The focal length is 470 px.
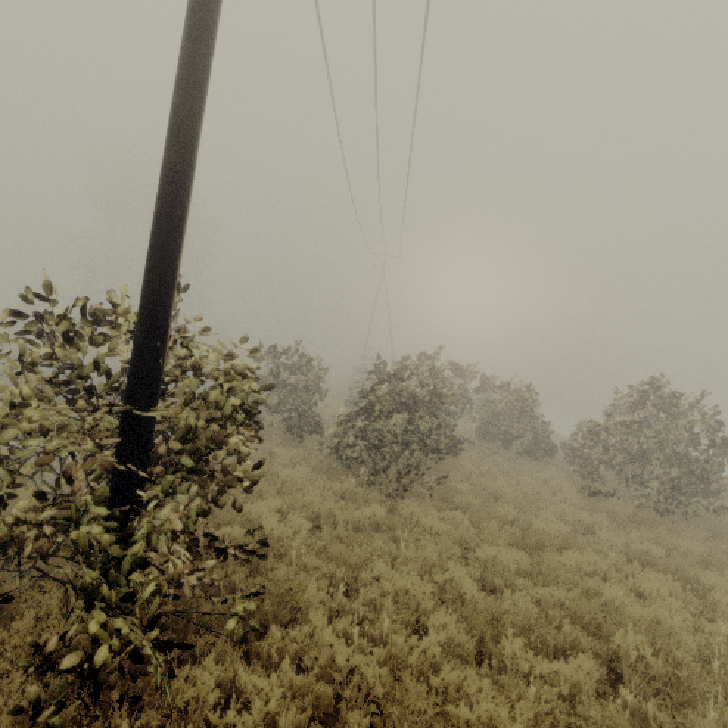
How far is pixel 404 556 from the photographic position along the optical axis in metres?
7.65

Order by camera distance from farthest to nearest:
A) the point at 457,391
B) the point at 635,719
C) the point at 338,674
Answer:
the point at 457,391, the point at 635,719, the point at 338,674

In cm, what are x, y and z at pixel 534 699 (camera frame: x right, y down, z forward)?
(168, 335, 474)

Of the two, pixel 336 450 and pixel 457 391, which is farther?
pixel 457 391

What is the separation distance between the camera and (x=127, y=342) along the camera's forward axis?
4.35m

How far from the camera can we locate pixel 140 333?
12.0ft

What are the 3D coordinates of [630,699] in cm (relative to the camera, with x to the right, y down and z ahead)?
(286, 364, 522)

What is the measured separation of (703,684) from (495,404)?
12499mm

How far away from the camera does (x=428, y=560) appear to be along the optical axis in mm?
7352

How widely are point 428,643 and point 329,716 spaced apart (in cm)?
122

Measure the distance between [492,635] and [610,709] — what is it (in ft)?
5.57

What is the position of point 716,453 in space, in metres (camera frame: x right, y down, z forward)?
(8.78, 2.27, 12.37)

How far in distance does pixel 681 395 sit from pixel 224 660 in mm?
12661

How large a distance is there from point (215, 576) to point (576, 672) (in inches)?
160

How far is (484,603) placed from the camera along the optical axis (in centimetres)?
612

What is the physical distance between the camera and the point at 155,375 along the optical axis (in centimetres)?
372

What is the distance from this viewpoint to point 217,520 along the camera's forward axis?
7.35 meters

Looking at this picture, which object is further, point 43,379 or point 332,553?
point 332,553

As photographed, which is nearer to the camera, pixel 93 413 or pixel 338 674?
pixel 93 413

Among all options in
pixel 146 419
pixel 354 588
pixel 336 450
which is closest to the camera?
pixel 146 419

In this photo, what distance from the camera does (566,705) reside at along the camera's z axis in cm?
485
